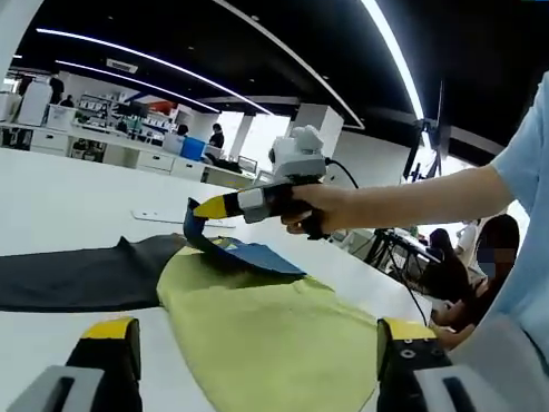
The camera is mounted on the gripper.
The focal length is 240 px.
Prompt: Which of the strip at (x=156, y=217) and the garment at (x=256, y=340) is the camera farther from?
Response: strip

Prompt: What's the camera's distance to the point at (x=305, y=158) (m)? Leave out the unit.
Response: 0.301

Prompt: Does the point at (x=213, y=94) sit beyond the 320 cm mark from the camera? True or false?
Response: true

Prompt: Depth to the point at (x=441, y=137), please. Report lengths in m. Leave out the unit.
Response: 0.898

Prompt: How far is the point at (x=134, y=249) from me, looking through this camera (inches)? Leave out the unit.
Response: 12.0

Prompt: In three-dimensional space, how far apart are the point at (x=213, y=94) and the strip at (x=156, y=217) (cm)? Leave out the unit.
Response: 616.2

